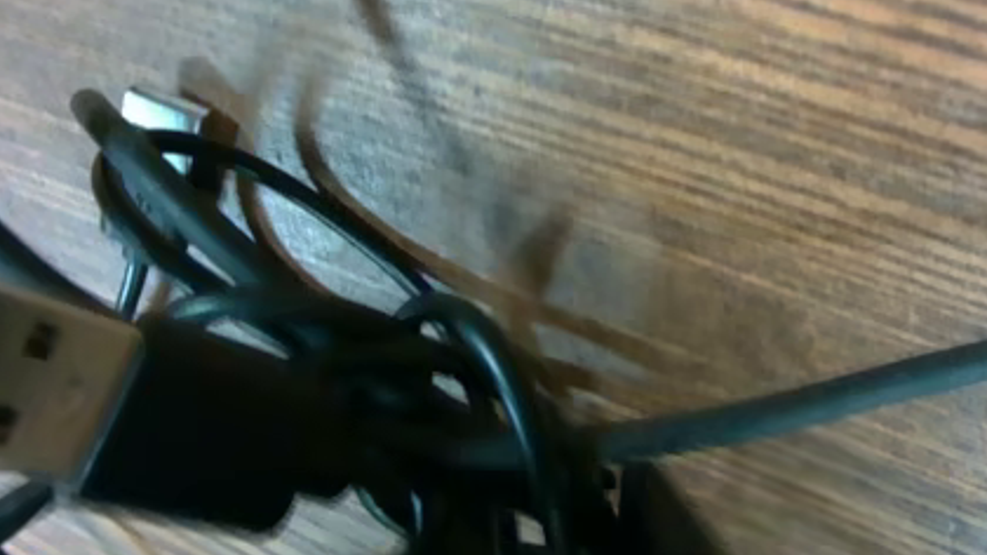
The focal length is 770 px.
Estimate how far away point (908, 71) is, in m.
0.088
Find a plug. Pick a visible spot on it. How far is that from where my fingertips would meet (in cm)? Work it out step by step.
Where the fingertips would meet: pixel (564, 495), depth ≈ 9.5 cm
Plug: pixel (146, 415), depth ≈ 8.1 cm
Ahead = object depth - fingertip depth = 8.1 - 9.5 = -1.4 cm
Right of the fingertips ≈ -4.5 cm
Down from the fingertips ≈ -1.3 cm
Total distance = √(ahead² + right² + down²) = √((-1.4)² + (-4.5)² + (-1.3)²) = 4.9 cm
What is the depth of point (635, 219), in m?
0.106
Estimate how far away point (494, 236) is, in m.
0.114
